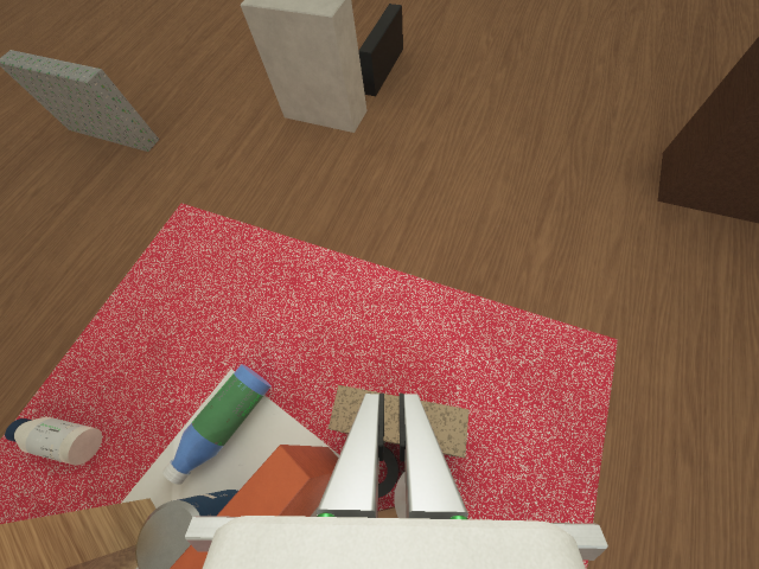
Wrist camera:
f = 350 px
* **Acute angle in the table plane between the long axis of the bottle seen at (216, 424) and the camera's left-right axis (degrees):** 54
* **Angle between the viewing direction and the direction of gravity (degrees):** 26
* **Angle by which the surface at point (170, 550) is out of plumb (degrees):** 90
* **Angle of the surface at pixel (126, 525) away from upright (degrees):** 0
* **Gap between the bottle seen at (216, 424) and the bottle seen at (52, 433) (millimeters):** 127
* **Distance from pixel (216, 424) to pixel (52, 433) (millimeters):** 228
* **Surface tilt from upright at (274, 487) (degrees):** 90
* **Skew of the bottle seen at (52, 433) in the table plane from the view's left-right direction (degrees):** 11
